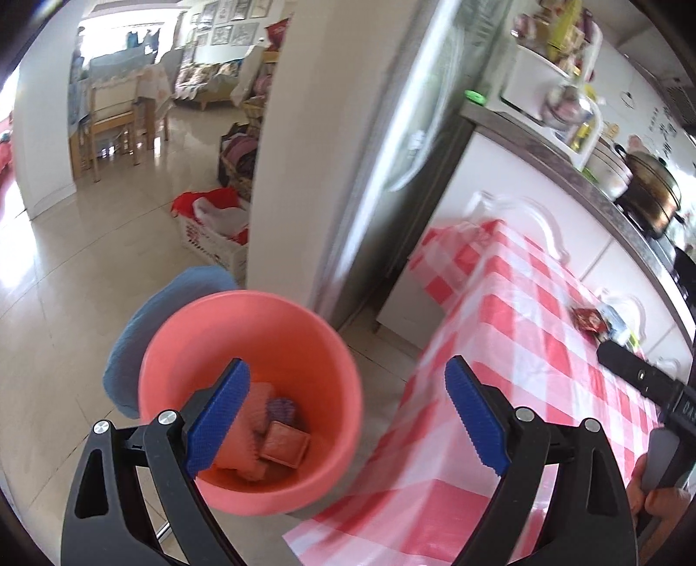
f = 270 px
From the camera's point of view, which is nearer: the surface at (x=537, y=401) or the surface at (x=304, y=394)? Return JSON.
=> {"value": "surface at (x=537, y=401)"}
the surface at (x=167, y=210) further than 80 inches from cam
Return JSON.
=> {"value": false}
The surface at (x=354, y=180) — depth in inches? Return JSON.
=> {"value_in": 12.1}
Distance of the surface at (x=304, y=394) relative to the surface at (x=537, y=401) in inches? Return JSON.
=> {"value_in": 11.7}
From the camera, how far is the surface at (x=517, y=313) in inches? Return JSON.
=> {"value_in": 11.2}
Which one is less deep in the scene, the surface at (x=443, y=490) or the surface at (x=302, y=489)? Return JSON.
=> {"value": "surface at (x=443, y=490)"}
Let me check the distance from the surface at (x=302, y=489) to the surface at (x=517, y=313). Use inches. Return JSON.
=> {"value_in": 11.8}
